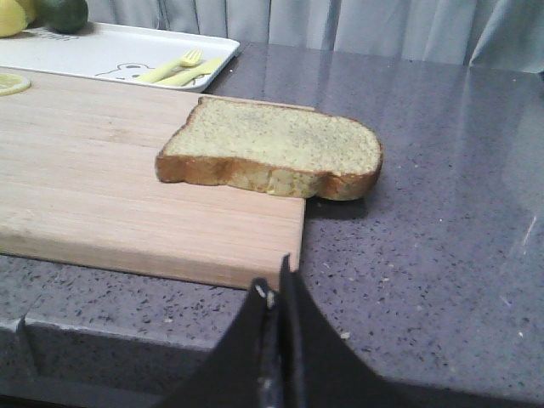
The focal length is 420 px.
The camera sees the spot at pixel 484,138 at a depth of 0.424 m.
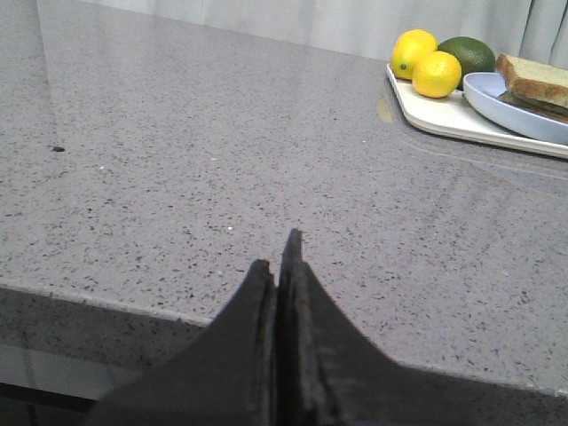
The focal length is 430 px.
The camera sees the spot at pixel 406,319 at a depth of 0.206 m.
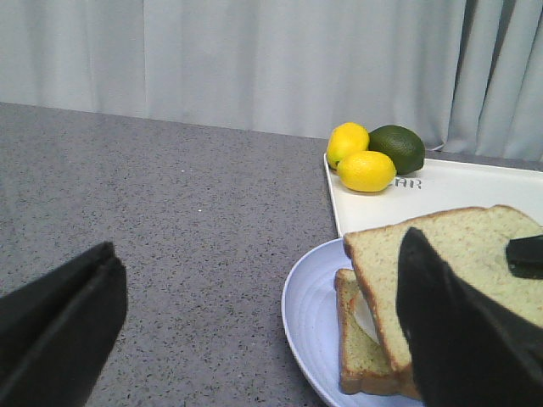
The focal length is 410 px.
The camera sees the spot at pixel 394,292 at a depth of 0.289 m.
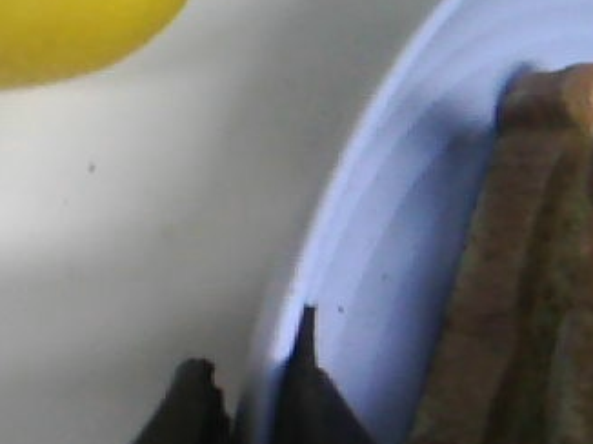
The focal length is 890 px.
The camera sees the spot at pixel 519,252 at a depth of 0.169 m.
